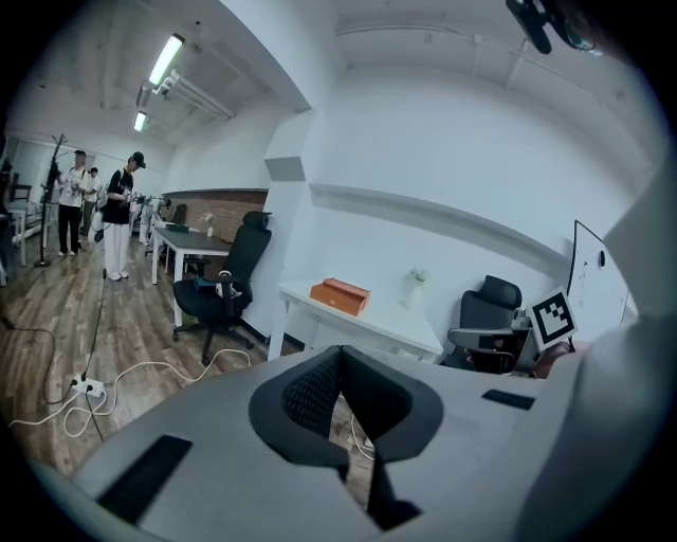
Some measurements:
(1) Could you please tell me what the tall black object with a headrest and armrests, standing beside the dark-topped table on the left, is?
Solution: It is a black office chair.
(2) Q: distance between the spot at pixel column 332, row 204 and the point at column 339, row 297? A rough figure will do. Use a full sentence.
Solution: The 3D distance between the spot at pixel column 332, row 204 and the point at column 339, row 297 comes to 1.0 metres.
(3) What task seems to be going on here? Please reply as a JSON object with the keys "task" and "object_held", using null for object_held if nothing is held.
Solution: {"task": "unclear; the gripper is empty and facing a room with desks and chairs", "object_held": null}
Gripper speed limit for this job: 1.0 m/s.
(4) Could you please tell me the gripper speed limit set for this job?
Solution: The gripper speed limit is 1.0 m/s.
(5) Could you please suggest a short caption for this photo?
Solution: Gripper's view of a bright office
